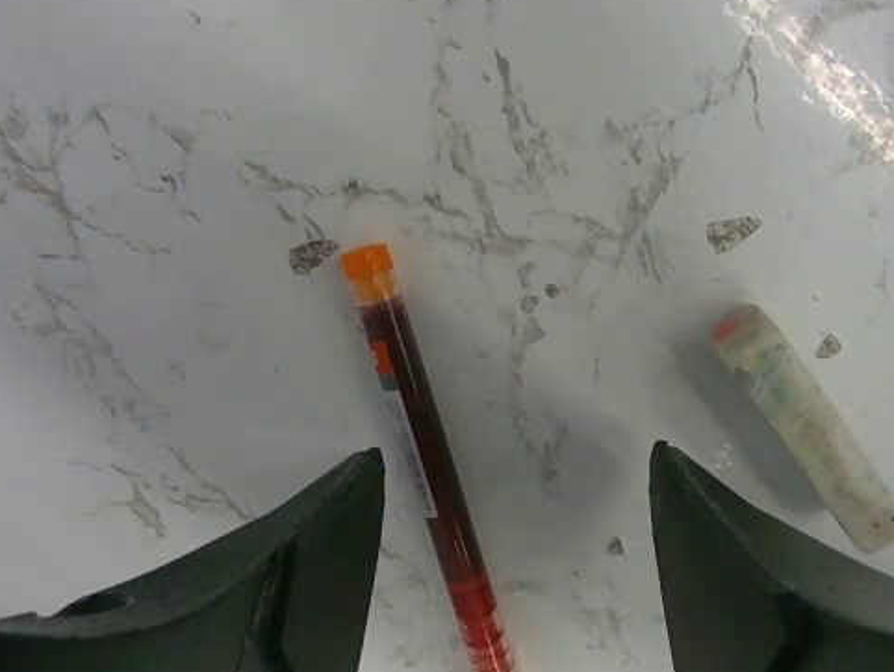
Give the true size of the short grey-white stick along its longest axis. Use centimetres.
It's 5.6 cm long.
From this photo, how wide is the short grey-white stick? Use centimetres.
It's about 1.2 cm across.
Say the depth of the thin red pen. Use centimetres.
It's about 15.7 cm away.
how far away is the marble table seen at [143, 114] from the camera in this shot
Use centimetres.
13.9 cm or so.
